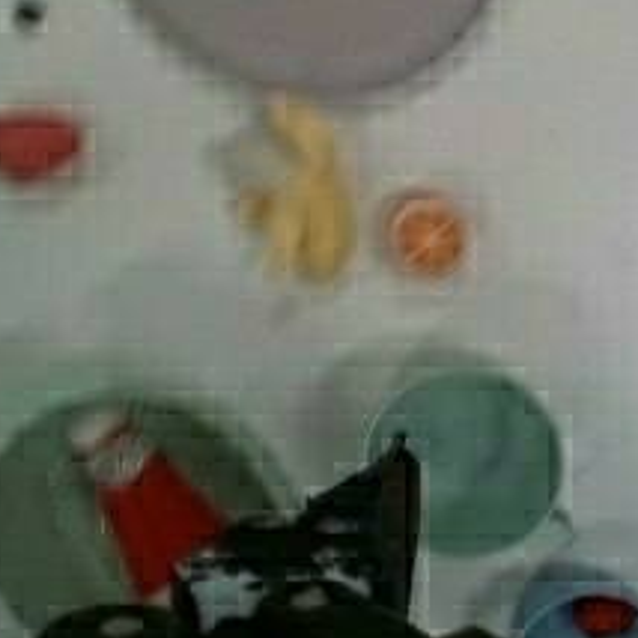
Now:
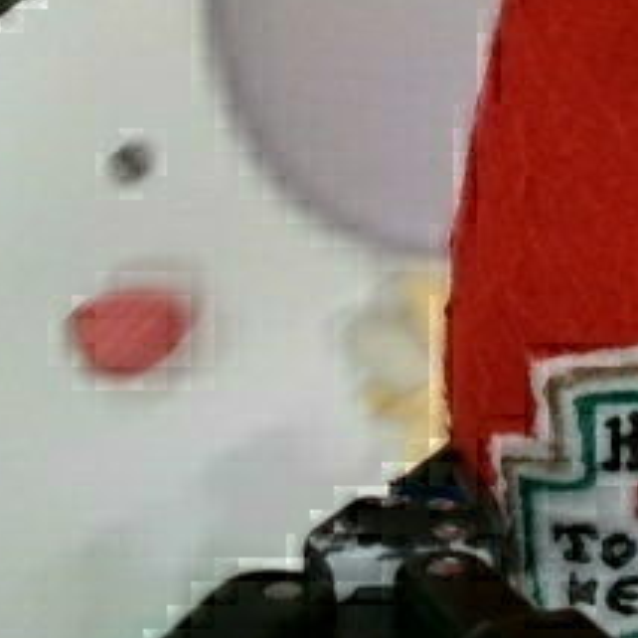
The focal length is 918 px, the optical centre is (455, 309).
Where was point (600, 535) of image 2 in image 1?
out of view
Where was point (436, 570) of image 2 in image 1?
on the gripper
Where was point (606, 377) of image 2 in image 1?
out of view
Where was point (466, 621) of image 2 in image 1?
on the gripper
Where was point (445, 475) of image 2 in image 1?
on the gripper
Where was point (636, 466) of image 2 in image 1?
out of view
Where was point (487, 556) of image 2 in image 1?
on the gripper
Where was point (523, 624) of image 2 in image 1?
on the gripper
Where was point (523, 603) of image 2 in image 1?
on the gripper
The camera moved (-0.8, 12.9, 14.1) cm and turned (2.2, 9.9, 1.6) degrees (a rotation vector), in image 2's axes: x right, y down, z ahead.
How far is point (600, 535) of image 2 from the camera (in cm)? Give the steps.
Same point in image 1: out of view, so can't triangulate
Estimated depth ≈ 13.0 cm
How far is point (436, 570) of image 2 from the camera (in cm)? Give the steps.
Same point in image 1: it moves with the camera, so can't triangulate
Estimated depth ≈ 10.9 cm
